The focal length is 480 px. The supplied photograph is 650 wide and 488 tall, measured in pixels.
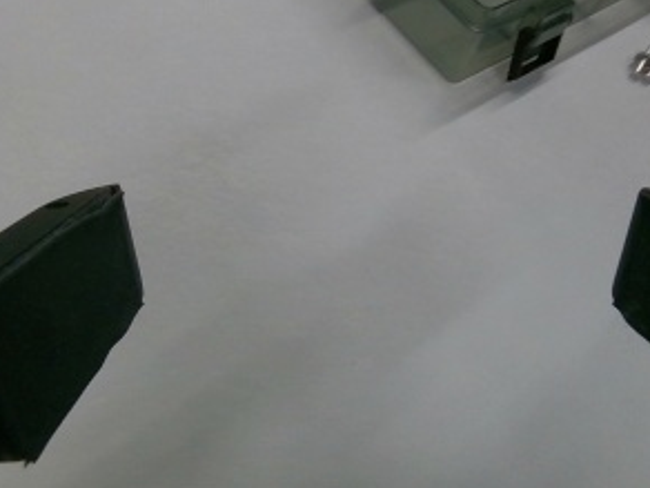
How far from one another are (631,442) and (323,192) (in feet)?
0.445

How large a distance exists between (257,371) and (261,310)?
2.0cm

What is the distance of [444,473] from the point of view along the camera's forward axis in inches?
5.71

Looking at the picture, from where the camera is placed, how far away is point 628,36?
0.774 feet

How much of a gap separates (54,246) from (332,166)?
0.428ft

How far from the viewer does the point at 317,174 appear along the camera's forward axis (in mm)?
186

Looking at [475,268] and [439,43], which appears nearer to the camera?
[475,268]

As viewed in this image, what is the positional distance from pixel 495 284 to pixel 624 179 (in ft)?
0.268

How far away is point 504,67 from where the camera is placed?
21.9 centimetres

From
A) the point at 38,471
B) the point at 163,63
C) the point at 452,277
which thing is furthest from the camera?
the point at 163,63

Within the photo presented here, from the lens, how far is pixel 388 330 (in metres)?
0.162

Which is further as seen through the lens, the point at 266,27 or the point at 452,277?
the point at 266,27

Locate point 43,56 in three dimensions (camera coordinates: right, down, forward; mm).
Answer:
(-112, -74, 198)

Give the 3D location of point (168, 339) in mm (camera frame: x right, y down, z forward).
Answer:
(-49, 30, 155)

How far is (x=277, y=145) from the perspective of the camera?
0.190 m

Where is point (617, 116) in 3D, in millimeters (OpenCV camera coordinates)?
(133, -58, 212)

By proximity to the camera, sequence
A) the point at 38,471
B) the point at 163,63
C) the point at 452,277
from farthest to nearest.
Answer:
the point at 163,63
the point at 452,277
the point at 38,471

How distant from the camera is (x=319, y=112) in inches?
7.82

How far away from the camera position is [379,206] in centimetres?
18.2

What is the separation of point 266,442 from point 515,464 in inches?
3.07

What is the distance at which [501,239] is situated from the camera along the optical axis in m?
0.181

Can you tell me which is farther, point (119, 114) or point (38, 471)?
point (119, 114)

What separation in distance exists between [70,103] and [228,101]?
0.194 feet
